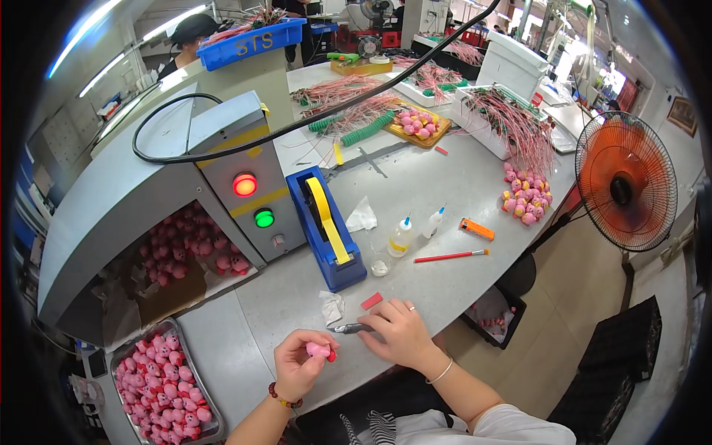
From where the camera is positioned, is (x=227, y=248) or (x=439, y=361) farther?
(x=227, y=248)

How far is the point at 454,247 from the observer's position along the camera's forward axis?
1.425 feet

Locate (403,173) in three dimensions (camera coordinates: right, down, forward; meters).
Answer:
(0.094, -0.142, 0.525)

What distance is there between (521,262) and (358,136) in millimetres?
1256

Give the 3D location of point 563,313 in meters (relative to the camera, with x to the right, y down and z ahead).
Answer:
(1.420, 0.568, 1.073)

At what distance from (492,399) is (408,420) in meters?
0.192

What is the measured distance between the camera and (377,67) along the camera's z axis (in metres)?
0.821

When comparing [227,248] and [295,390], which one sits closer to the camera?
[295,390]

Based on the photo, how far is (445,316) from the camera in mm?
370

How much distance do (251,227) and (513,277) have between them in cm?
138.8

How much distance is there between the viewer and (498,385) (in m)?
0.858

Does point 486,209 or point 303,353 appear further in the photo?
point 486,209

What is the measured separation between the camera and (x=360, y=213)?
46.0cm

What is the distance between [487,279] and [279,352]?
0.390 m

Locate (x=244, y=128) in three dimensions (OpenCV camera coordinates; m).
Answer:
(-0.116, -0.101, 0.181)

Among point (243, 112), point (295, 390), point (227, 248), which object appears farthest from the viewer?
point (227, 248)

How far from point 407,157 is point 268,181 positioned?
401mm

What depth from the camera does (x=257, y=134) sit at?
190 mm

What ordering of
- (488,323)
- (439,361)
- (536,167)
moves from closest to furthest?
1. (439,361)
2. (536,167)
3. (488,323)

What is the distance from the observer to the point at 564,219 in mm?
763

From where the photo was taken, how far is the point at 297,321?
0.354 metres

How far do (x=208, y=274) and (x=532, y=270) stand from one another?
63.28 inches

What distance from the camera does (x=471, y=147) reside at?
60.6cm
